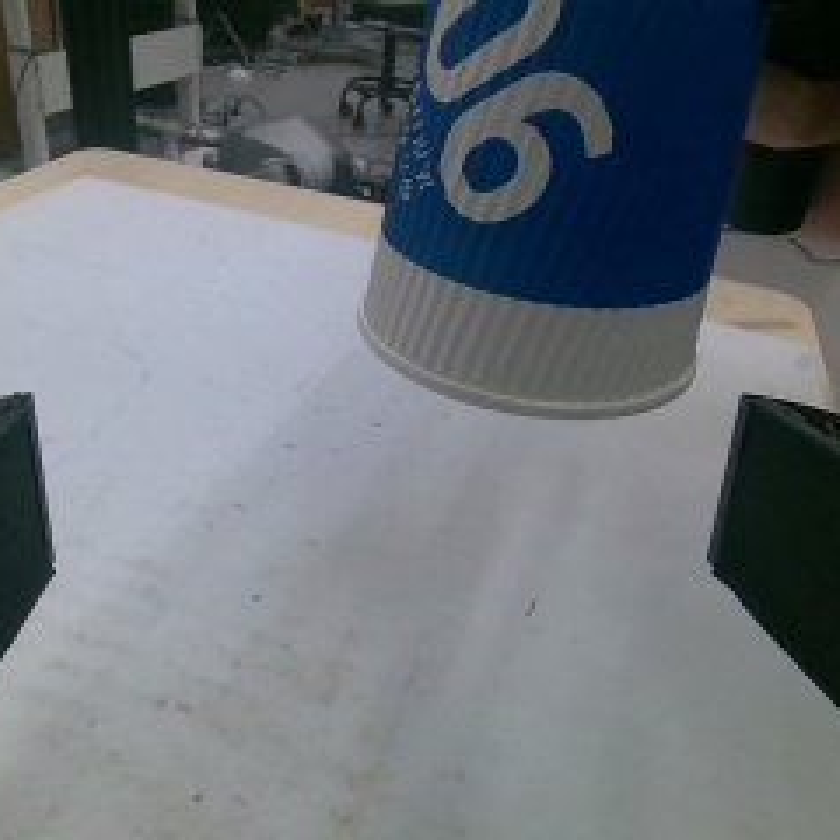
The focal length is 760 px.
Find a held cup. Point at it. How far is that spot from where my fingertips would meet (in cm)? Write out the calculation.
Where the fingertips would meet: pixel (377, 470), depth: about 11.4 cm
Held cup: pixel (551, 194), depth: about 13.3 cm
Forward = object depth - fingertip depth = 13.3 - 11.4 = 1.9 cm
Right of the fingertips: about 3.2 cm
Down from the fingertips: about -4.7 cm
Total distance = sqrt(forward^2 + right^2 + down^2) = sqrt(1.9^2 + 3.2^2 + (-4.7)^2) = 6.0 cm
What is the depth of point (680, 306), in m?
0.146
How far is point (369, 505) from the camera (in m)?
0.295
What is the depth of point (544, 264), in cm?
13.8
